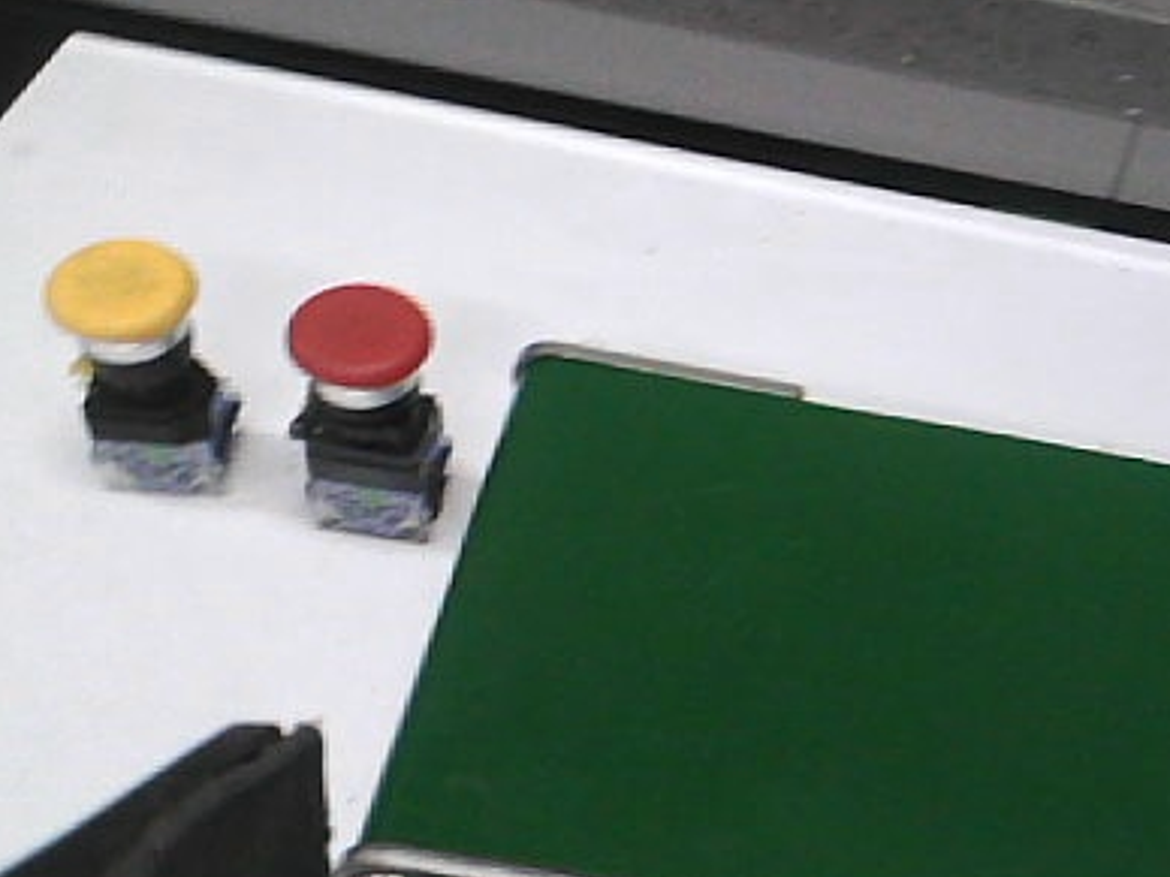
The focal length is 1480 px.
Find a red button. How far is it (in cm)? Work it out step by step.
Location: (360, 339)
Edges: (287, 336), (432, 336)
Size in pixels = 432 − 287 = 145 px
Physical size ≈ 3.7 cm
Depth = focal length × physical size / size in pixels = 1480 × 3.7 / 145 = 37.8 cm
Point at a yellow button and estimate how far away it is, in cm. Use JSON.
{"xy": [119, 287], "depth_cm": 39.6}
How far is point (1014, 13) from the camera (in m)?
0.52
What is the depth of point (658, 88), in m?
0.57
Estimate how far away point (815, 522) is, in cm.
38.5
